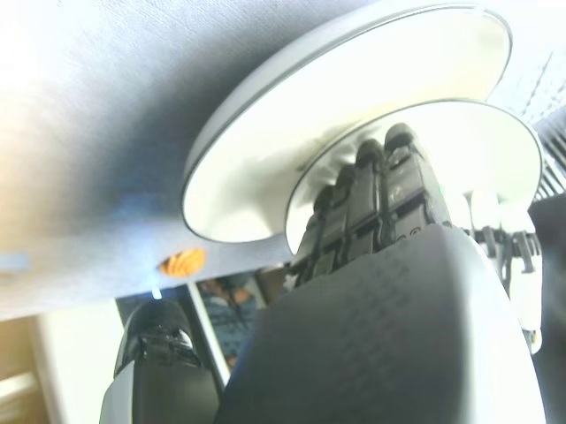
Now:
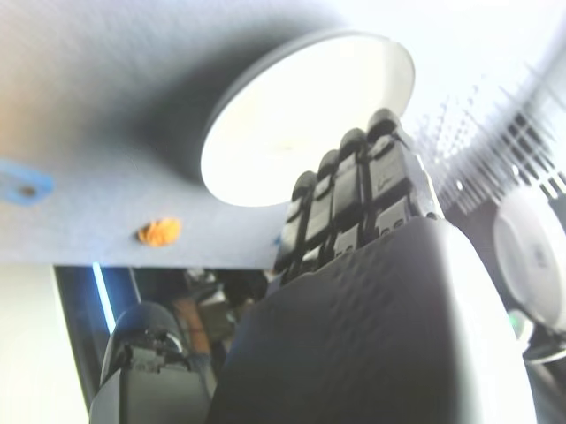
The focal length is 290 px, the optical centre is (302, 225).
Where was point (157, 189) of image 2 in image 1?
[163, 232]
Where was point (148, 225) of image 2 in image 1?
[167, 260]
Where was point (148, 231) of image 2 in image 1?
[168, 266]
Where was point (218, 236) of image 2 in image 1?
[254, 247]
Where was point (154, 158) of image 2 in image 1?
[142, 210]
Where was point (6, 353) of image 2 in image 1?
[78, 356]
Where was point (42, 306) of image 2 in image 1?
[105, 309]
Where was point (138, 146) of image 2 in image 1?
[114, 206]
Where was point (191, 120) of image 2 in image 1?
[171, 166]
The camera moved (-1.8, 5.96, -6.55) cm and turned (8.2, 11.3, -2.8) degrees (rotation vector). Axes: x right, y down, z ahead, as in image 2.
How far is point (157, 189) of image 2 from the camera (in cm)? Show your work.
In image 1: (163, 232)
Lens distortion: small
Corrected for the turn = (163, 232) rotated by (-8.2, -11.3, 2.8) degrees = (80, 268)
Disparity in y = 268 - 189 = 79 px
Pixels from centre = 268 - 225 = 43 px
Depth = (focal length * move down - pixels from centre * move ahead) / disparity = (290 * 5.96 - 43 * (-6.55)) / 79 = (1728.4 - (-281.65)) / 79 = 2010.05 / 79 = 25.4 cm
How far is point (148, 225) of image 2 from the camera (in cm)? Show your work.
In image 1: (167, 260)
Lens distortion: small
Corrected for the turn = (167, 260) rotated by (-8.2, -11.3, 2.8) degrees = (81, 301)
Disparity in y = 301 - 225 = 76 px
Pixels from centre = 301 - 225 = 76 px
Depth = (focal length * move down - pixels from centre * move ahead) / disparity = (290 * 5.96 - 76 * (-6.55)) / 76 = (1728.4 - (-497.8)) / 76 = 2226.2 / 76 = 29.3 cm
